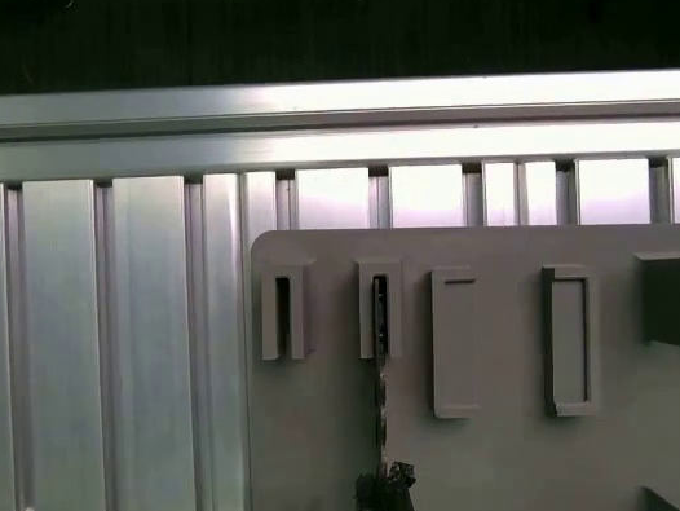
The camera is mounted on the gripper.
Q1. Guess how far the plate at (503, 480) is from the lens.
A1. 20.6 centimeters

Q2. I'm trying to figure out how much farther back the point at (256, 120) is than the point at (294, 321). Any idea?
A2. 3.4 centimeters

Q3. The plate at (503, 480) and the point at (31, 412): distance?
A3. 20.3 centimeters

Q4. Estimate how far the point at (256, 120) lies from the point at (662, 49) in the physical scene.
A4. 110.4 centimeters

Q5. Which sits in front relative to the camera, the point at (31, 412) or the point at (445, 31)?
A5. the point at (31, 412)

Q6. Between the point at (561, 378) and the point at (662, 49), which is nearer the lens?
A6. the point at (561, 378)

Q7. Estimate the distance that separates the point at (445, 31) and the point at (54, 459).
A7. 102.1 centimeters

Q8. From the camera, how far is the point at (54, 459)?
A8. 21.7 centimeters

